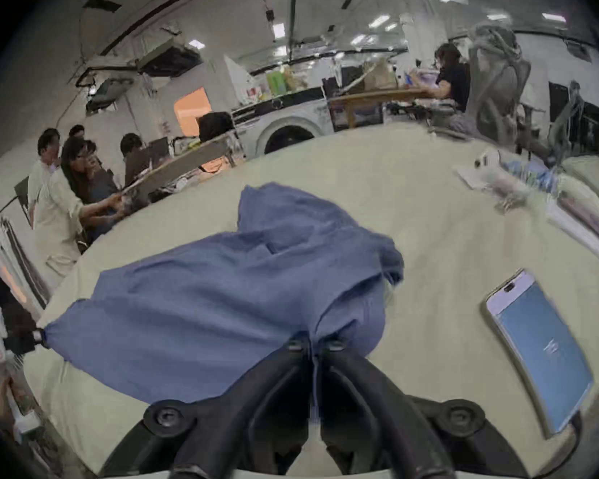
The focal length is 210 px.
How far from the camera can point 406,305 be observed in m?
0.155

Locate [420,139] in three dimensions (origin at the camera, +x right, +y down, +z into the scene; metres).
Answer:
(0.375, -0.318, 0.523)

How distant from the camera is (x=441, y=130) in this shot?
58.3 centimetres

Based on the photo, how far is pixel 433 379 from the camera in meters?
0.100

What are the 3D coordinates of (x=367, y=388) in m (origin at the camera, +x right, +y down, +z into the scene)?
(0.024, 0.054, 0.059)

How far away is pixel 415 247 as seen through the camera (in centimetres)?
20.0

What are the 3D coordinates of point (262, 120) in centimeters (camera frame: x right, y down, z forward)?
(-23.3, -72.3, 110.2)

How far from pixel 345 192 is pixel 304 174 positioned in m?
0.178

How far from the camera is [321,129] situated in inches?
46.01

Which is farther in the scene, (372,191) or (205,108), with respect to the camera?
(205,108)

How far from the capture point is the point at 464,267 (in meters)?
0.158

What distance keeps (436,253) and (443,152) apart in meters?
0.384

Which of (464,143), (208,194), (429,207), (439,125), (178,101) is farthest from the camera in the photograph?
(178,101)

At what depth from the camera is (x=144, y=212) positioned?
0.902m

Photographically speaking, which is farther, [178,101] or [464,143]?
[178,101]

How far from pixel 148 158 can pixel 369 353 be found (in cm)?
164.6

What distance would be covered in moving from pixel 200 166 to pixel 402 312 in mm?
1407

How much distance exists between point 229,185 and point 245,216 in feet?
1.308

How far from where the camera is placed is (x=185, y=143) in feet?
3.867

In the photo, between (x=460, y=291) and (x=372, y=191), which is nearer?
(x=460, y=291)

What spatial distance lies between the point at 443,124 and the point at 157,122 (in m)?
6.554

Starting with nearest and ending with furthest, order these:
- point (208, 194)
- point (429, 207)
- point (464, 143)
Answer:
point (429, 207) < point (464, 143) < point (208, 194)

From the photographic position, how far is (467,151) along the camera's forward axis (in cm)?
38.2
